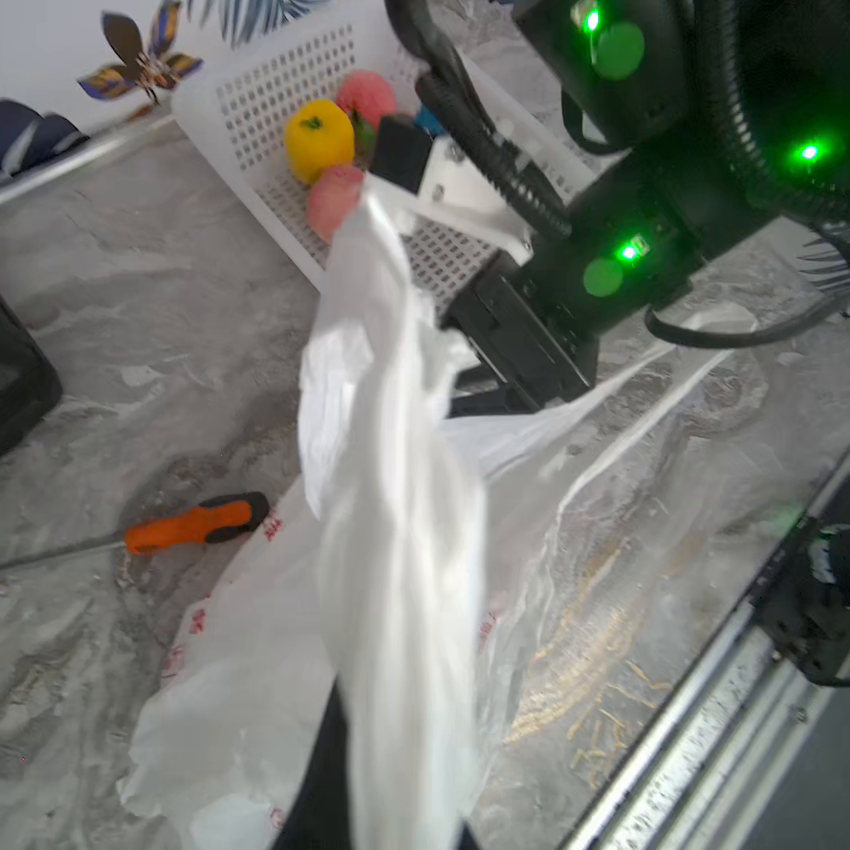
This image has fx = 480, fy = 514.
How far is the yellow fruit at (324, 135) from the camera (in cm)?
46.7
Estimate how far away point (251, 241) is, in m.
0.489
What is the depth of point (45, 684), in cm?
34.9
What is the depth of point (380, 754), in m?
0.066
